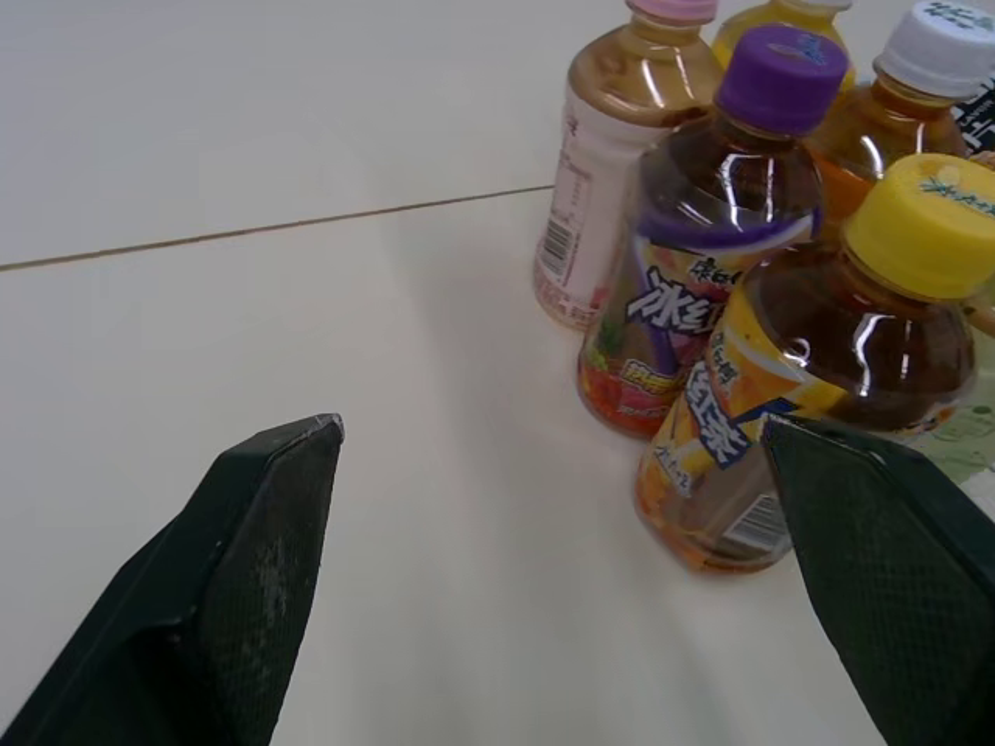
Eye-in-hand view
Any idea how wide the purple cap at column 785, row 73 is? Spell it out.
three centimetres
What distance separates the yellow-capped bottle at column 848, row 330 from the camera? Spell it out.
fourteen centimetres
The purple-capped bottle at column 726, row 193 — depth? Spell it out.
seventeen centimetres
